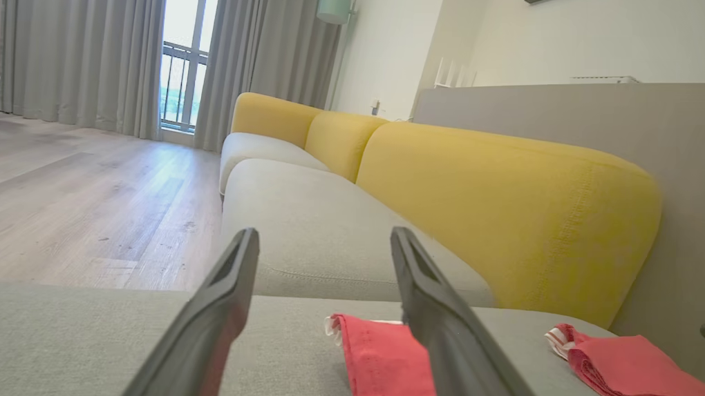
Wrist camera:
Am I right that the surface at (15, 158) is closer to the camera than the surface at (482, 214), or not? No.
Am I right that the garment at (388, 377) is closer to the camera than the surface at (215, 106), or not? Yes.
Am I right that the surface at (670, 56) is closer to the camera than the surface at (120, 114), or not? Yes.
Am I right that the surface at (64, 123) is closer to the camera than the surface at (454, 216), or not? No.
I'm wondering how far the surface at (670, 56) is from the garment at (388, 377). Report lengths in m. 1.44m.
